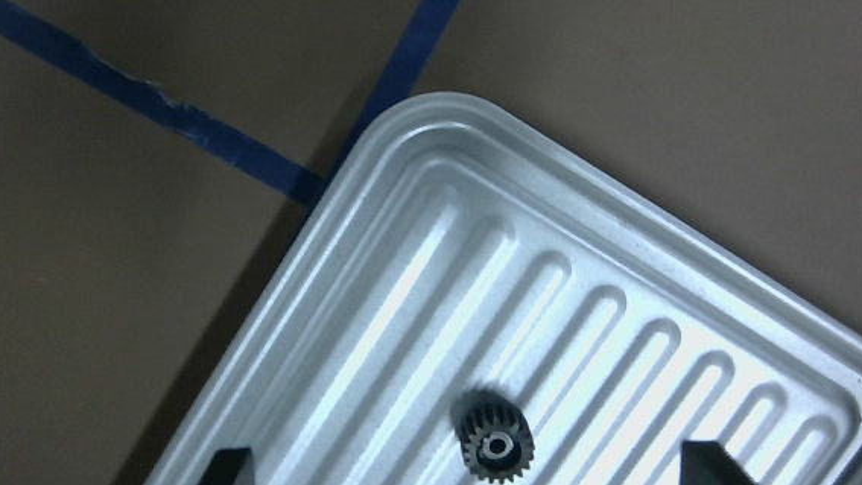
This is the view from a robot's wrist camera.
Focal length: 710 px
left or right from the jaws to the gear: right
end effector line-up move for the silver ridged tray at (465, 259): right: 4 millimeters, then up: 37 millimeters
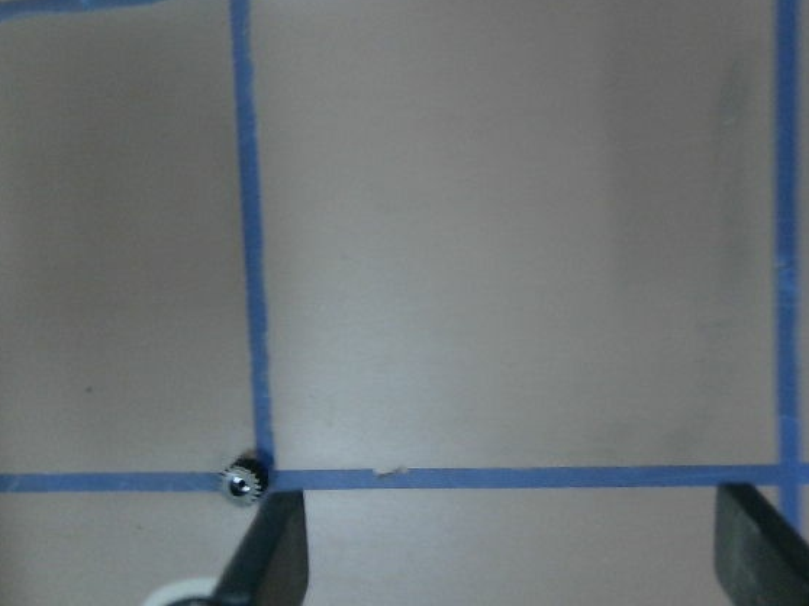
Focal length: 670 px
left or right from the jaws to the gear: left
